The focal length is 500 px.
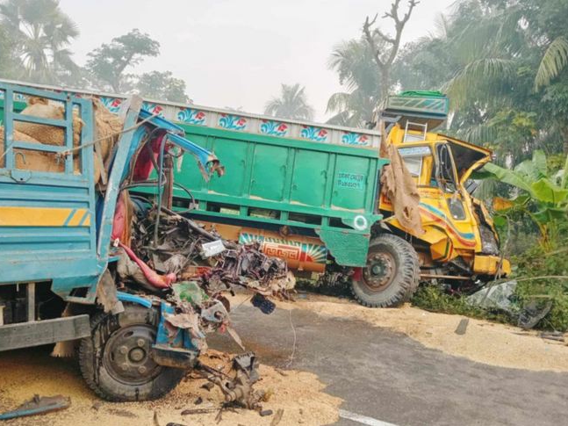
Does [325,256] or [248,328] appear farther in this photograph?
[325,256]

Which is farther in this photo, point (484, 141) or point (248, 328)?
point (484, 141)

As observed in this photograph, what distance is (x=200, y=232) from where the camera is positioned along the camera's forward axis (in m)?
4.75

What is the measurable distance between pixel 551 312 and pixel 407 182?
289 cm

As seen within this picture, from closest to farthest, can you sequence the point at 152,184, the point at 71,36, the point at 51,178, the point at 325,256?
1. the point at 51,178
2. the point at 152,184
3. the point at 325,256
4. the point at 71,36

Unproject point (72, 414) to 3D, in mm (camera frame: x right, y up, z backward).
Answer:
(-1442, -1370, -3401)

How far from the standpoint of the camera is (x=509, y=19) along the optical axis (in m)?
16.0

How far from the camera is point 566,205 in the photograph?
8.60 metres

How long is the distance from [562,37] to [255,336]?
1284cm

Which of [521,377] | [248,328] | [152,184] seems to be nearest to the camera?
[152,184]

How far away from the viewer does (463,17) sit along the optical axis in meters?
19.2

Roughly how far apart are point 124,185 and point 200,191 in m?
3.88

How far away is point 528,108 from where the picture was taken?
49.2 feet

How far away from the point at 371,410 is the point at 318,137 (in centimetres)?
488

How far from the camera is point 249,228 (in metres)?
8.09

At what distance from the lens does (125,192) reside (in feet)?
13.8

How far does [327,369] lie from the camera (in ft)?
16.2

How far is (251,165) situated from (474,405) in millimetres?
4863

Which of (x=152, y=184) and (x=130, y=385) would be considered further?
(x=152, y=184)

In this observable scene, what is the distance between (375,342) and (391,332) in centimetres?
65

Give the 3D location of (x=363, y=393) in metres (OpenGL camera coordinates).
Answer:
(0.68, -1.56, -4.35)

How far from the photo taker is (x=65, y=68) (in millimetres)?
32975

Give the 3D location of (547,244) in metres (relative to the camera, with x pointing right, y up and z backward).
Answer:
(4.66, -0.56, -8.97)
